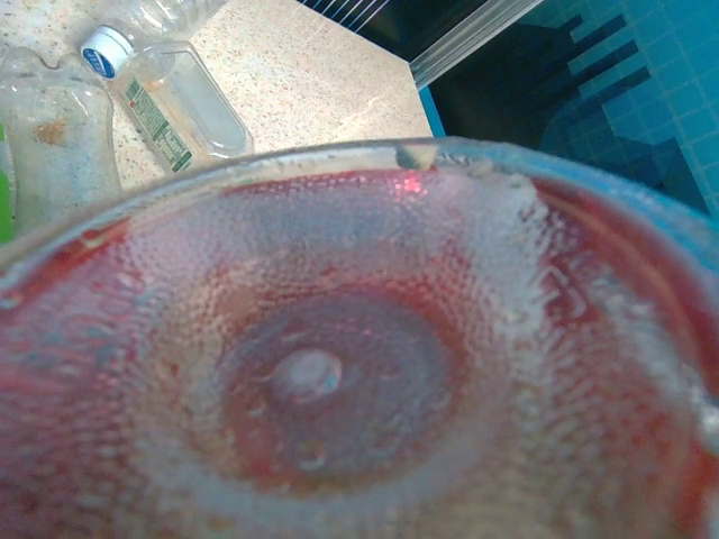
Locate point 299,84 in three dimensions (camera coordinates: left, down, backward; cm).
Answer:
(7.1, -21.9, -51.8)

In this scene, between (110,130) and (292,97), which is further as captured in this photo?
(292,97)

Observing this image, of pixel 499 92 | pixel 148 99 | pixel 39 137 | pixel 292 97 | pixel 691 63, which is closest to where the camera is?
pixel 39 137

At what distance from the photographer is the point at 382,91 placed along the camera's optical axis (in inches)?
26.12

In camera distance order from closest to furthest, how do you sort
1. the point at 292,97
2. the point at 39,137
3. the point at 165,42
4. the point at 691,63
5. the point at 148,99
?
the point at 39,137, the point at 148,99, the point at 165,42, the point at 292,97, the point at 691,63

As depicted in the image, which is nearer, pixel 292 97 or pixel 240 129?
pixel 240 129

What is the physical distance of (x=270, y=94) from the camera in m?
0.473

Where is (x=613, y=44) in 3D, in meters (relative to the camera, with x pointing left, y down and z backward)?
(-0.365, -0.322, -0.619)

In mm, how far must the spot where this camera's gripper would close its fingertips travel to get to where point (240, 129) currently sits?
311

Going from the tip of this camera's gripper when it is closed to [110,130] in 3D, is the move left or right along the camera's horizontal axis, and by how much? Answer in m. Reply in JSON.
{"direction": "left", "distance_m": 0.190}

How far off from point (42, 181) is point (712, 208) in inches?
28.20

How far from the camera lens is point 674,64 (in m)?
0.576

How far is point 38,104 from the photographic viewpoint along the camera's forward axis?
11.68 inches

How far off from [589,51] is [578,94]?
2.46 inches

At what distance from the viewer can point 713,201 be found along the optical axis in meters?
0.555

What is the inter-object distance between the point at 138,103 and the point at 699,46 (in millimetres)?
668

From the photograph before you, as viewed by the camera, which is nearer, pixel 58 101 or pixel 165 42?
pixel 58 101

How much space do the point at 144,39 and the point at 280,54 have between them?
0.201 metres

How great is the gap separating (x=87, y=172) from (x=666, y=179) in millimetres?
673

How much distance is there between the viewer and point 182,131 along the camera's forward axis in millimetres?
324

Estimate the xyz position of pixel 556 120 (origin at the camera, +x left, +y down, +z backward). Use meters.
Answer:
(-0.306, -0.230, -0.674)

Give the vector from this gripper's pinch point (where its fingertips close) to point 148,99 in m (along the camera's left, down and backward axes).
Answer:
(0.157, -0.160, -0.227)

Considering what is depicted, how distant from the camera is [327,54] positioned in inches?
23.14

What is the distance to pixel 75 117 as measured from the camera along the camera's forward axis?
1.024 feet

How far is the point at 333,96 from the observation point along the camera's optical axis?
561mm

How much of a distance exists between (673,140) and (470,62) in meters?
0.347
